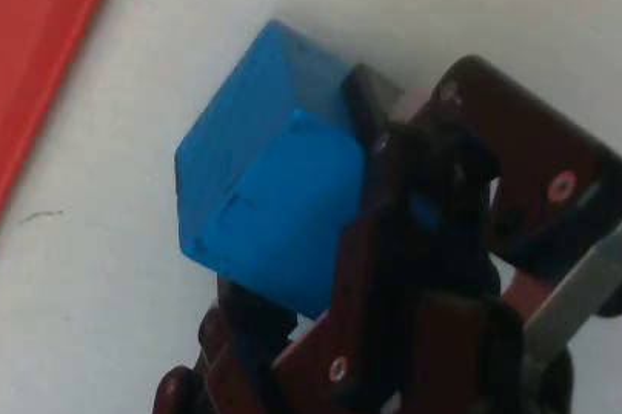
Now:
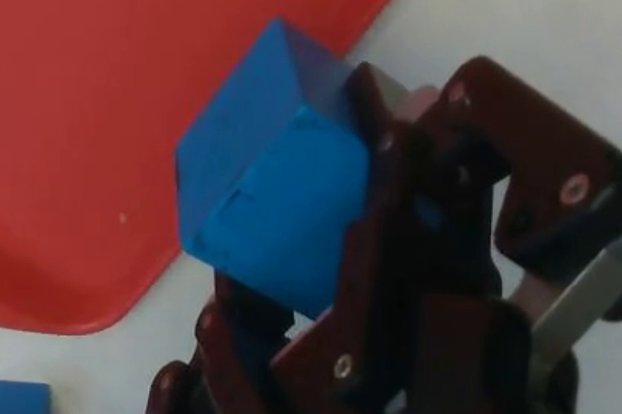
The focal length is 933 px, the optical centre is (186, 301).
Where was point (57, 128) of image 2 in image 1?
out of view
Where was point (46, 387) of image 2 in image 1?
out of view
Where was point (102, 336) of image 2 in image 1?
out of view
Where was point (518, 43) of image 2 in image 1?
out of view
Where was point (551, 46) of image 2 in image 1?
out of view
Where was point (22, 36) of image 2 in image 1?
out of view
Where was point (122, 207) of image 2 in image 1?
out of view
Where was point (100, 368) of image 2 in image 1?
out of view
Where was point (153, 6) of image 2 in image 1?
out of view
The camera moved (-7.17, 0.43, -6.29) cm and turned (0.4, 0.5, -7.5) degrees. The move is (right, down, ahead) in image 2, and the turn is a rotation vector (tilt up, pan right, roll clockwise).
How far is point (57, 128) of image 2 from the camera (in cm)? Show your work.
Match in image 1: out of view, so can't triangulate
Estimated depth ~ 35.9 cm
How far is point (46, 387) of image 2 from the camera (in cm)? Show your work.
Match in image 1: out of view, so can't triangulate
Estimated depth ~ 44.1 cm
